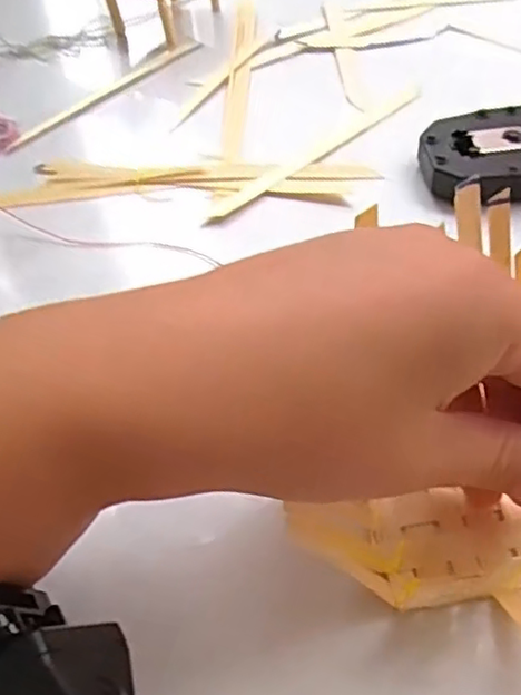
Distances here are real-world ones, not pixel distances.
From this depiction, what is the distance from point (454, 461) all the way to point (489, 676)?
69 millimetres

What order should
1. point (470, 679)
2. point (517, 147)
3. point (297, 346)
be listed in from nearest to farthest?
point (297, 346) → point (470, 679) → point (517, 147)

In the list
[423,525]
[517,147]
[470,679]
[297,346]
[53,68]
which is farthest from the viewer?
[53,68]

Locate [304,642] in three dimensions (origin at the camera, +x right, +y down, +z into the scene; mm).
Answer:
(13, 88, 209)

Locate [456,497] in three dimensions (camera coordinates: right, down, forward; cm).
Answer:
(6.5, 5.0, 23.4)

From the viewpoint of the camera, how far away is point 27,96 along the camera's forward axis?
1.442 feet

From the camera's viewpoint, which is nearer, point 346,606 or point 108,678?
point 108,678

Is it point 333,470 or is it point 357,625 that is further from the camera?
point 357,625

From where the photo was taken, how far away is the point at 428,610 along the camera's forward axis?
212 millimetres

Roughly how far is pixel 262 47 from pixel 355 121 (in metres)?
0.087

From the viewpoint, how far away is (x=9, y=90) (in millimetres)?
433

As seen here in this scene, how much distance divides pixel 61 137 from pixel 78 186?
130 mm

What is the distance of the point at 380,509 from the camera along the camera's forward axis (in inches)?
9.18

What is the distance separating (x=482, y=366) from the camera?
0.168m

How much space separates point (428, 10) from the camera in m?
0.453

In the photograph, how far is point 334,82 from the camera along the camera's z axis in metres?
0.406

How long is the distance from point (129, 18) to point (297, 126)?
143mm

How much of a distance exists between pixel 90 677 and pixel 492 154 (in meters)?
0.274

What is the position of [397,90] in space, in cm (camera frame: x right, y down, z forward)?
(7.3, -13.4, 39.9)

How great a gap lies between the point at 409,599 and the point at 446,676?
0.98 inches

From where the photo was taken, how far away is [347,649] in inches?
8.16

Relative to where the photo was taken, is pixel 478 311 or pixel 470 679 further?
pixel 470 679

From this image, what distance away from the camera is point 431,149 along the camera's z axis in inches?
13.41
